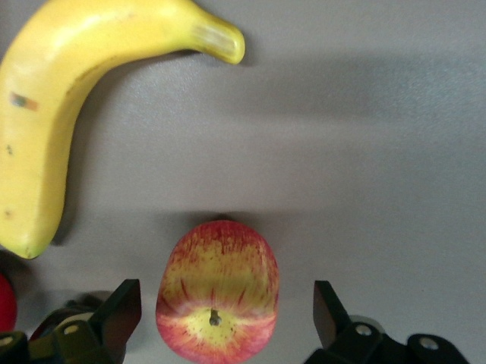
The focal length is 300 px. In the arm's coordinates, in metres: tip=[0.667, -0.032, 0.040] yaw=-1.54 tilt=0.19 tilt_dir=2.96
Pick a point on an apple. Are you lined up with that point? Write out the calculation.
Apple: at (216, 310)
Going straight down, the gripper lands at: (226, 296)
Gap right in the image: about -0.003 m
Gap up in the image: about 0.008 m, after correcting for the viewing angle (in raw pixels, the point is below the landing spot)
Image right, in the arm's axes = (cos(yaw), sin(yaw)) = (cos(-1.54), sin(-1.54)) = (0.031, -1.000)
Image up, in the arm's axes = (-sin(yaw), cos(yaw)) = (1.000, 0.031)
Move = gap right * image right + gap up * image up = -0.003 * (0.031, -1.000) + 0.008 * (1.000, 0.031) = (0.008, 0.003) m
Goal = tip + move = (0.667, -0.032) + (0.008, 0.003) = (0.675, -0.029) m
Length of the move = sqrt(0.008^2 + 0.003^2) = 0.009 m
Lined up (within 0.02 m)? 0.009 < 0.02, so yes
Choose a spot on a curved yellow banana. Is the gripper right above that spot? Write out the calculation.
Curved yellow banana: at (73, 41)
Going straight down, the gripper lands at: (226, 296)
Gap right in the image: about -0.065 m
Gap up in the image: about 0.133 m
Image right, in the arm's axes = (cos(yaw), sin(yaw)) = (cos(-1.54), sin(-1.54)) = (0.031, -1.000)
Image up, in the arm's axes = (-sin(yaw), cos(yaw)) = (1.000, 0.031)
Move = gap right * image right + gap up * image up = -0.065 * (0.031, -1.000) + 0.133 * (1.000, 0.031) = (0.131, 0.069) m
Goal = tip + move = (0.667, -0.032) + (0.131, 0.069) = (0.798, 0.037) m
Length of the move = sqrt(0.131^2 + 0.069^2) = 0.148 m
Lined up (within 0.02 m)? 0.148 >= 0.02, so no
